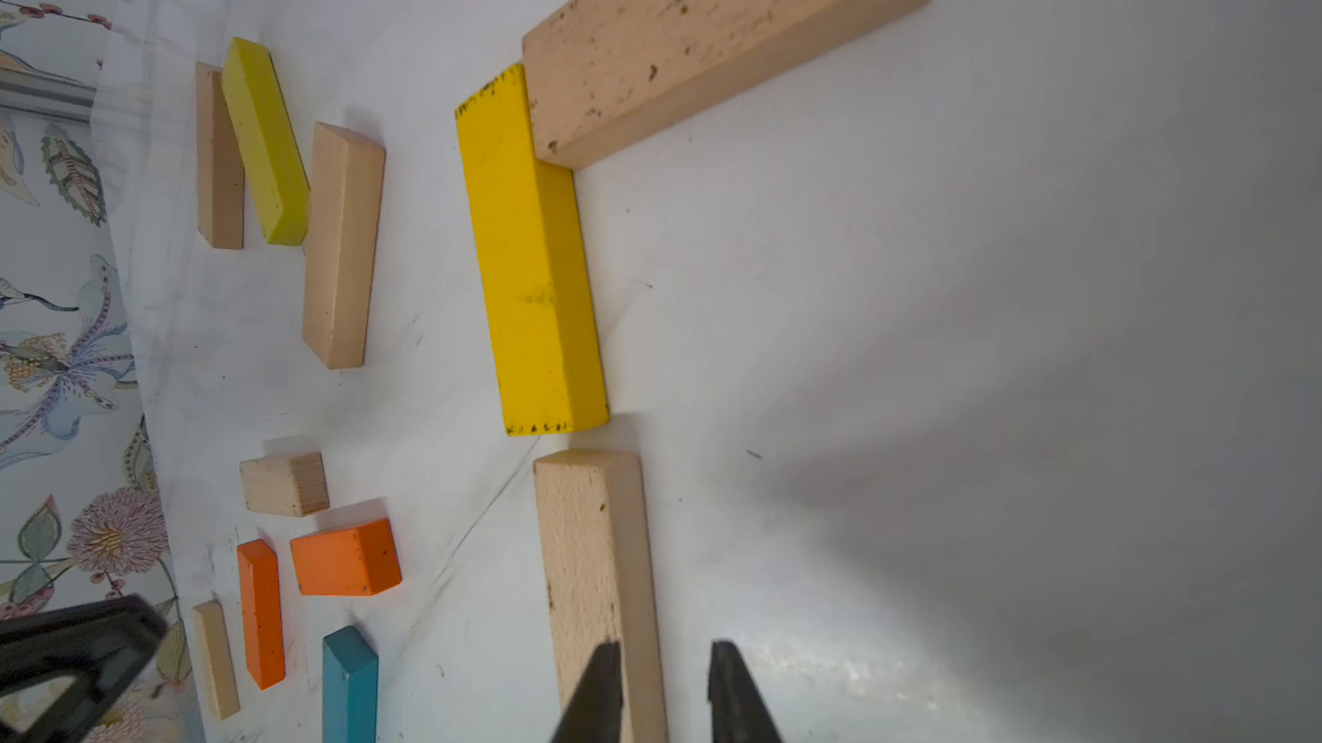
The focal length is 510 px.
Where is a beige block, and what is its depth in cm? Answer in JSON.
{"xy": [589, 486], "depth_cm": 12.8}
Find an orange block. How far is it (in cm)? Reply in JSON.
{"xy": [345, 562], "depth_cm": 22.6}
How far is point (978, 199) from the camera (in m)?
0.086
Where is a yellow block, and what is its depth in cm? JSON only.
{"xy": [522, 190], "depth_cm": 13.1}
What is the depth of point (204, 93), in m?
0.273
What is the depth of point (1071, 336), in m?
0.081
